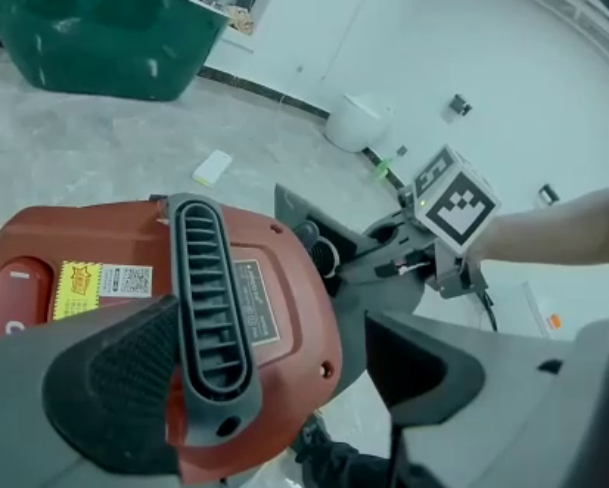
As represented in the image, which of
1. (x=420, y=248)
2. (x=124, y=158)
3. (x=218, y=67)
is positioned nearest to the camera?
(x=420, y=248)

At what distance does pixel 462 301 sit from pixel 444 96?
1856mm

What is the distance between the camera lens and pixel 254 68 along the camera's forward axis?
4.745 ft

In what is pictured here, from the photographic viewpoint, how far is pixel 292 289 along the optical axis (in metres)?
0.138

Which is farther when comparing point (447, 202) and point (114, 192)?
point (114, 192)

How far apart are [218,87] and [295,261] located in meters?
1.758

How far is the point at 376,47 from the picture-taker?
5.921 feet

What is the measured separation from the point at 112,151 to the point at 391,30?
2.786 meters

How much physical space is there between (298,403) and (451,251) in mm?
187

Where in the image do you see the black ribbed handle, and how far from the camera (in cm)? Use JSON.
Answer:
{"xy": [205, 304], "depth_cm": 9.7}

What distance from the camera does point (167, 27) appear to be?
1.700ft

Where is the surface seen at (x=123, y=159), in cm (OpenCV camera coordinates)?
(-61.7, -26.8, 57.4)

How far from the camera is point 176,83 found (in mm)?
802

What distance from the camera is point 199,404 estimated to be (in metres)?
0.074

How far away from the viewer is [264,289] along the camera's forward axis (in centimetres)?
13.0

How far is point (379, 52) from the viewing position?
6.123ft

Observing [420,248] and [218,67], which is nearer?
[420,248]

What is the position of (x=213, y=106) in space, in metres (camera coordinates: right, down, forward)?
(-0.545, -0.820, 1.104)
